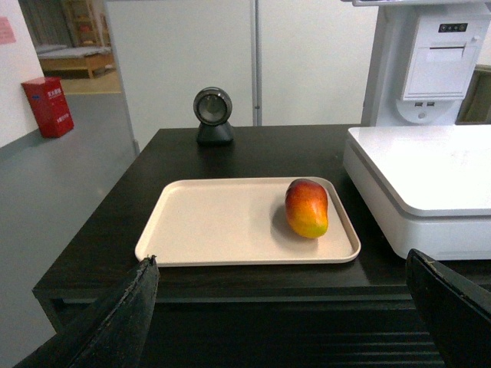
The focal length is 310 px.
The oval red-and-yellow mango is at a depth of 424 mm.
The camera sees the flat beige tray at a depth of 490 mm.
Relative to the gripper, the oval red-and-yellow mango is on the right.
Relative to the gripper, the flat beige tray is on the left.
